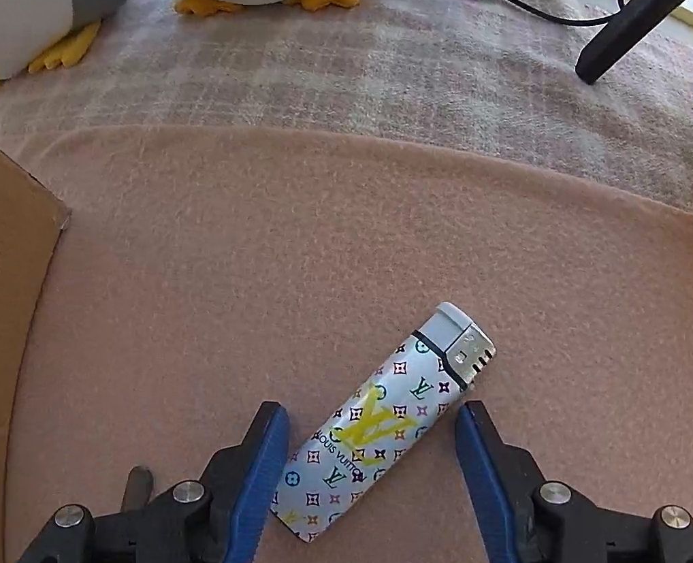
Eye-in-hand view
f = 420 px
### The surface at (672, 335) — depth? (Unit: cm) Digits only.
12.0

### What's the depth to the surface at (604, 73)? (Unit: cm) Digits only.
16.2

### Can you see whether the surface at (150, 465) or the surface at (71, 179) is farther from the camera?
surface at (71, 179)

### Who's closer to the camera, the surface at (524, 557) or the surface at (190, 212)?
surface at (524, 557)

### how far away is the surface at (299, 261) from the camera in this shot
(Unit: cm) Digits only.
13.9

